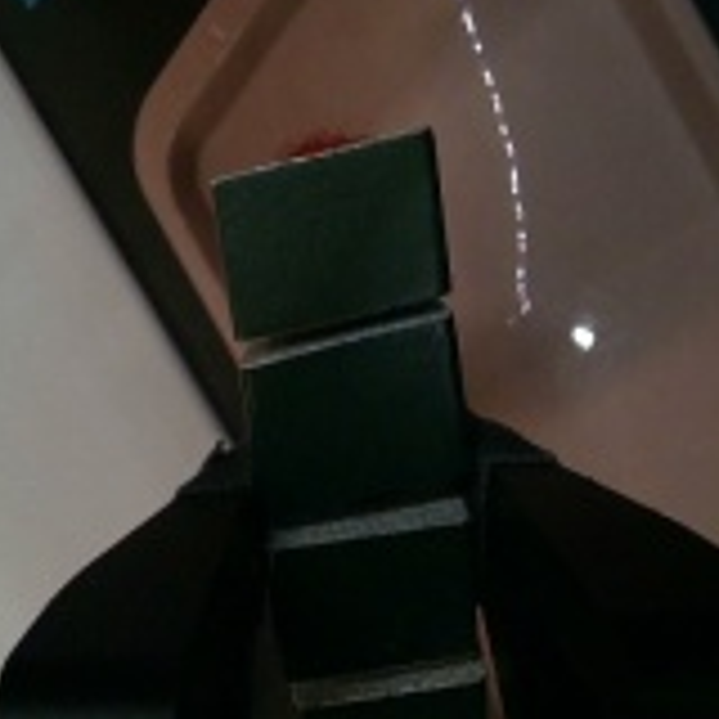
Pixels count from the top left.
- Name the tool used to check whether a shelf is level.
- A spirit level
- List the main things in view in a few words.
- gripper, tray, white surface
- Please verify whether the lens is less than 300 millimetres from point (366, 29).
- yes
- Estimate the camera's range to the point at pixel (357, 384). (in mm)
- Looks like 107 millimetres.
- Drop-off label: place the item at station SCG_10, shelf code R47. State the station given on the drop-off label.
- SCG_10
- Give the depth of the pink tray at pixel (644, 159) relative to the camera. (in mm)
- Maybe 225 millimetres.
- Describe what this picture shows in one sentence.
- A dark segmented gripper reaches over a shiny pinkish tray, with a bit of something red showing just past its tip.
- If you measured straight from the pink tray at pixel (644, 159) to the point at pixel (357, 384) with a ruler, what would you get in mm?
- Best guess: 156 millimetres.
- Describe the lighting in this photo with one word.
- Dim
